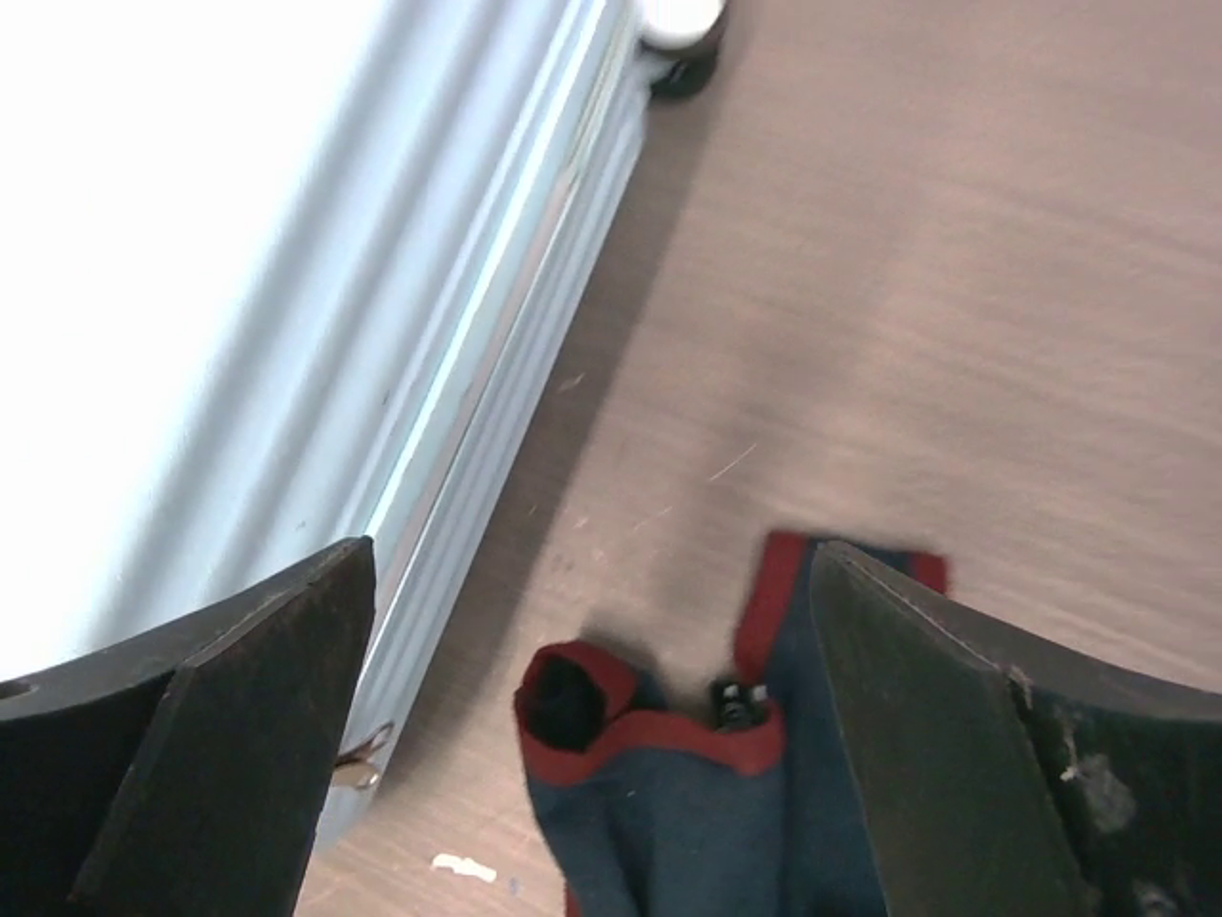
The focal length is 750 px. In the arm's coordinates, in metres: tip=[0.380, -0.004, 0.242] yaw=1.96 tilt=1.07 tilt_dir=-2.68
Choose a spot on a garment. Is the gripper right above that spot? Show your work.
Garment: at (673, 816)
Going straight down, the gripper lands at: (657, 588)
Error right in the picture: about 0.007 m
Error up in the picture: about -0.099 m
Picture right, in the arm's axes = (cos(yaw), sin(yaw)) = (cos(1.96), sin(1.96)) = (-0.379, 0.925)
Picture up, in the arm's axes = (-sin(yaw), cos(yaw)) = (-0.925, -0.379)
Move = error right * picture right + error up * picture up = 0.007 * (-0.379, 0.925) + (-0.099) * (-0.925, -0.379) = (0.089, 0.044) m
Target = tip + move = (0.380, -0.004) + (0.089, 0.044) = (0.469, 0.040) m
Length of the move = sqrt(0.089^2 + 0.044^2) = 0.099 m
Lined up (within 0.02 m)? 0.099 >= 0.02, so no
